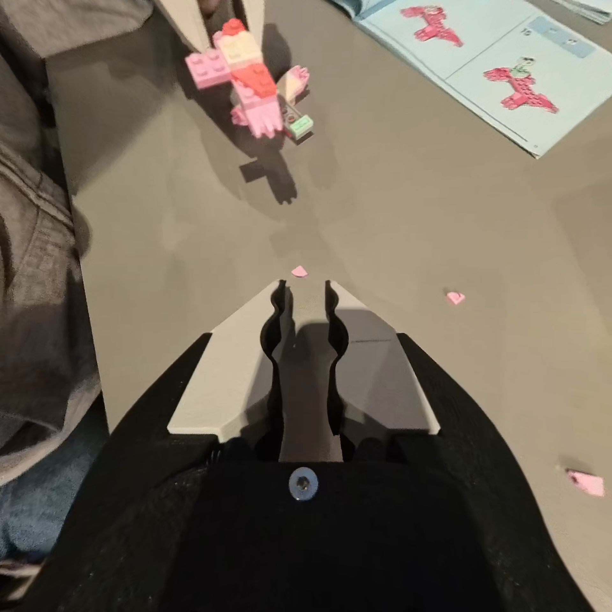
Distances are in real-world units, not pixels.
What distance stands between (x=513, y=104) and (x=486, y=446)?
0.263 metres

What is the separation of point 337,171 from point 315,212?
38 millimetres

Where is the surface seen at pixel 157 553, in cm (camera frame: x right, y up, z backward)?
(-2.4, -4.0, -4.2)

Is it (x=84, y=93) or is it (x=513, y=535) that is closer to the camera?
(x=513, y=535)

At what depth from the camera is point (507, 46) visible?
21.4cm

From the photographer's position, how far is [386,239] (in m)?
0.176

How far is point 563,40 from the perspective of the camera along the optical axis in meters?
0.214

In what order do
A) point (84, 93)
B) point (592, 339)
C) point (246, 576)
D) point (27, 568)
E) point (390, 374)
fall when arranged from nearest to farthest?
point (246, 576), point (390, 374), point (592, 339), point (84, 93), point (27, 568)

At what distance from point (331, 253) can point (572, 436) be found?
0.172 m

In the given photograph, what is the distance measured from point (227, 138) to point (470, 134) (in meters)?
0.186

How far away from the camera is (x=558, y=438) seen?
0.142m

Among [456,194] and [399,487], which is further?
[456,194]

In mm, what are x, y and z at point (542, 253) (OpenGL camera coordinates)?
(156, 35, -169)

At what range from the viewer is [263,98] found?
0.116 m

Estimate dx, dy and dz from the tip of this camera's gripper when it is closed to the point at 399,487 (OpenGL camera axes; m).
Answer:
(0.018, -0.048, 0.104)

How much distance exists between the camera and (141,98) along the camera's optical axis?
0.698ft

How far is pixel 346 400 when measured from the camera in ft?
0.232

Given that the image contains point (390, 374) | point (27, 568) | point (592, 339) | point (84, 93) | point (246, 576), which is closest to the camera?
point (246, 576)

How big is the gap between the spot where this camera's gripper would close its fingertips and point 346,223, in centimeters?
5.9

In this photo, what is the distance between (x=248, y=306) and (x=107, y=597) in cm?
8.4

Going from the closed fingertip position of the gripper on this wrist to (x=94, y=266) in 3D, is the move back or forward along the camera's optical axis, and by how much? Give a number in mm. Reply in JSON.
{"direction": "forward", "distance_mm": 23}

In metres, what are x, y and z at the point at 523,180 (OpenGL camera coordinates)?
(0.155, 0.090, -0.183)

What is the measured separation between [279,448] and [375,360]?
0.096 meters

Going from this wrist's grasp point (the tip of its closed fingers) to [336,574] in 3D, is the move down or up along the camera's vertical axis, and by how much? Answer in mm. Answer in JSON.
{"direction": "down", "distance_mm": 55}

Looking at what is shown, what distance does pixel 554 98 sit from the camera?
0.654 ft

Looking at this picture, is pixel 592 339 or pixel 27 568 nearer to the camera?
pixel 592 339

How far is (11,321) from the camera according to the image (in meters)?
0.152
